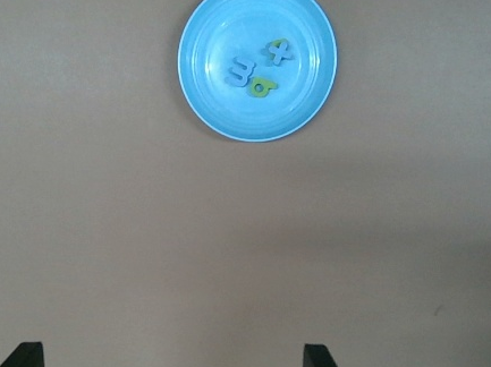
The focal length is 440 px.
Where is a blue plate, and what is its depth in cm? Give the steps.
Location: (220, 24)
Opposite edges: (178, 60), (337, 60)
Size in the image = 337 - 178 = 159 px
True size ≈ 19.9 cm
Depth = focal length · true size / size in the image = 440 · 19.9 / 159 = 55.1 cm
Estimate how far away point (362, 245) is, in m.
0.625
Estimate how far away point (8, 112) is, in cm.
59.9
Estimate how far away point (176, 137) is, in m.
0.600
